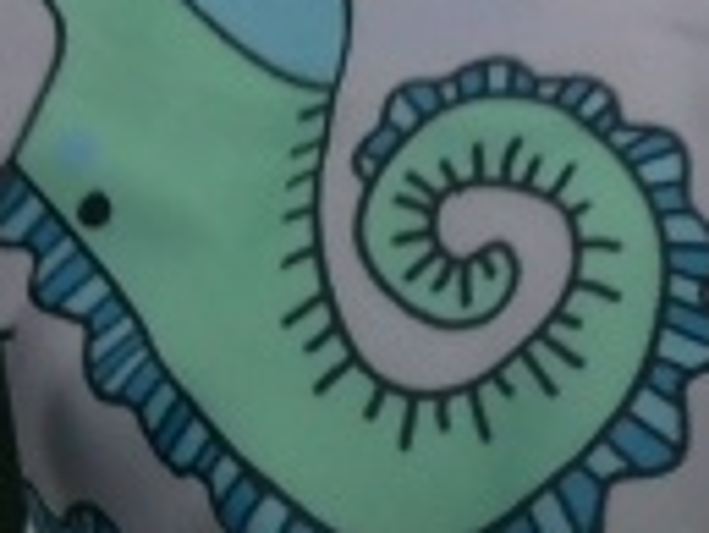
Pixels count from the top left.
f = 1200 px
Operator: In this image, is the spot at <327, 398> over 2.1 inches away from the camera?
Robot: Yes
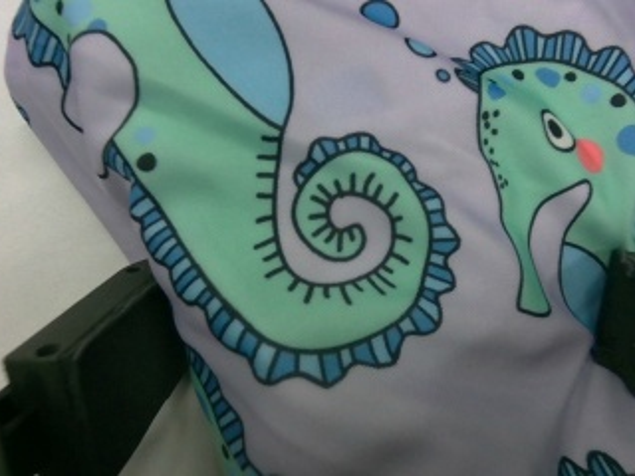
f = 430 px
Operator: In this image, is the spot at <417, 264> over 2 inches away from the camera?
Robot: Yes
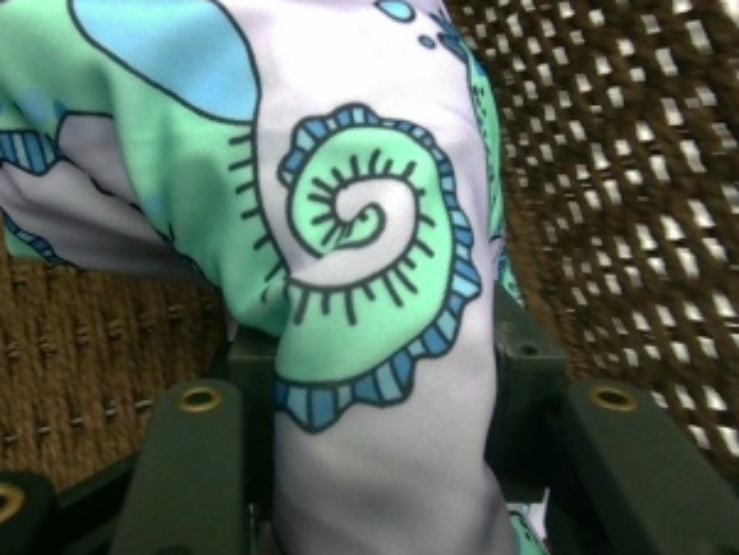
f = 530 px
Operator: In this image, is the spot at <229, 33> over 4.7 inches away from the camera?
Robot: No
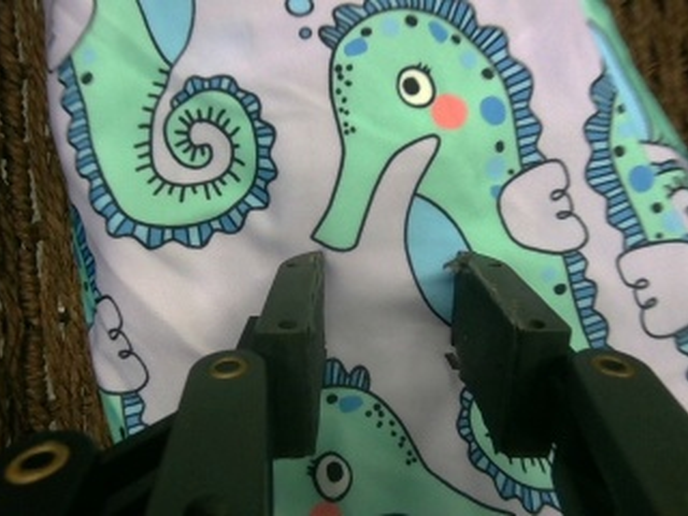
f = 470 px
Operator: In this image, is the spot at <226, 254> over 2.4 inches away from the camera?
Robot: Yes
